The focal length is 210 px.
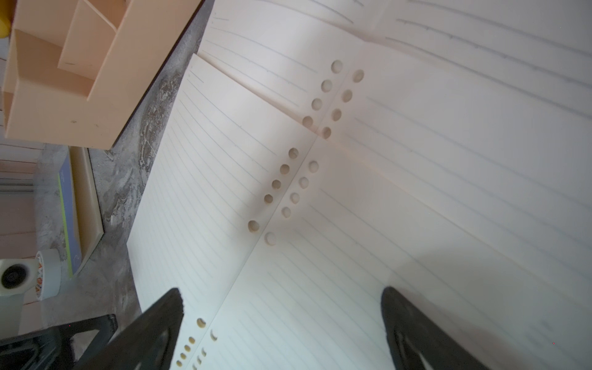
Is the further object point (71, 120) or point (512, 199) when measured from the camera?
point (71, 120)

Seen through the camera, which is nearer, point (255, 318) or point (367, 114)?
point (367, 114)

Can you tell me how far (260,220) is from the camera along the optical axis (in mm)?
135

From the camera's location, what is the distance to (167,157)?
0.199m

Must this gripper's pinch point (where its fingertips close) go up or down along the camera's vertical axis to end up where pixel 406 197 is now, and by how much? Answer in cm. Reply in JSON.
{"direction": "up", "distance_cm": 4.4}

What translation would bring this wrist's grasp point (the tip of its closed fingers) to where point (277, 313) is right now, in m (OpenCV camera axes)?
(-0.005, 0.026, 0.035)

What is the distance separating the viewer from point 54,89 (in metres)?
0.205

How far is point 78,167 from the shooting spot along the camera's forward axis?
368 mm

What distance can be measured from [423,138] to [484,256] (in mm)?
53

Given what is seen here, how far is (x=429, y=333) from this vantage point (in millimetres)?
68

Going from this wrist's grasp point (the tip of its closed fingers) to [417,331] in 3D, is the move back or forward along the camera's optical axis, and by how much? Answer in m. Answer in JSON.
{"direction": "back", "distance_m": 0.023}

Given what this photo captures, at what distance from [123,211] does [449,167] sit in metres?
0.344

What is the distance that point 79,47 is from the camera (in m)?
0.206

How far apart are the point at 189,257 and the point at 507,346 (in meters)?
0.184

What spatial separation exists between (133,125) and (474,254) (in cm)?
34.7

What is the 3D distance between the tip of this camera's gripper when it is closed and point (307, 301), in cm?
3.3

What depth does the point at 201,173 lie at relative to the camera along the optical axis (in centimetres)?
16.0

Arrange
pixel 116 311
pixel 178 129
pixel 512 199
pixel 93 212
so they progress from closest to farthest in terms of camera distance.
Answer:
pixel 512 199 < pixel 178 129 < pixel 116 311 < pixel 93 212

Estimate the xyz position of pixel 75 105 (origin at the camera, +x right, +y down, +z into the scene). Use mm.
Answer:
(-229, -78, 226)

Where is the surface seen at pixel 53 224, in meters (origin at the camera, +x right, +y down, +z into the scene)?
(-0.522, 0.089, 0.467)

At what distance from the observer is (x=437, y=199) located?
3.68 inches

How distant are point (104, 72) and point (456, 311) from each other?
32.5 centimetres

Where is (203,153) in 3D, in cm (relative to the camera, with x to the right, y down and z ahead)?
(-6.2, -2.1, 16.0)

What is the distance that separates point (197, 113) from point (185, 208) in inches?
2.88

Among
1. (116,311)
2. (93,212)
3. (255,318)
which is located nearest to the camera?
(255,318)

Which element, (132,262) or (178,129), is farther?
(132,262)

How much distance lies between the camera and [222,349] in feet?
0.496
